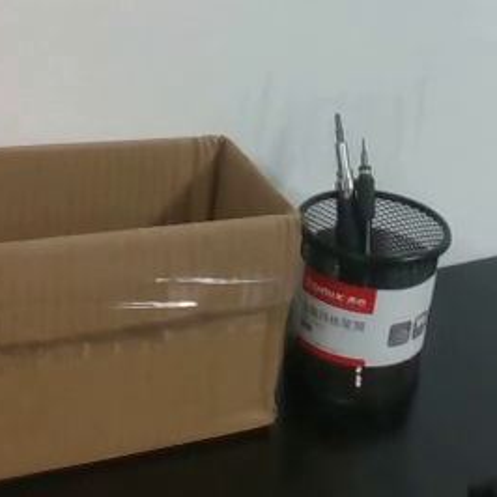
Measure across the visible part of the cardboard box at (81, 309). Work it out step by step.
Physical size ≈ 17.3 cm
Opposite edges: (70, 146), (92, 461)
Size in pixels = √((92 − 70)² + (461 − 146)²) = 316 px
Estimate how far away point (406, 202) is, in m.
0.690
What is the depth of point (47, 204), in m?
0.642
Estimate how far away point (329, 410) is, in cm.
65.8
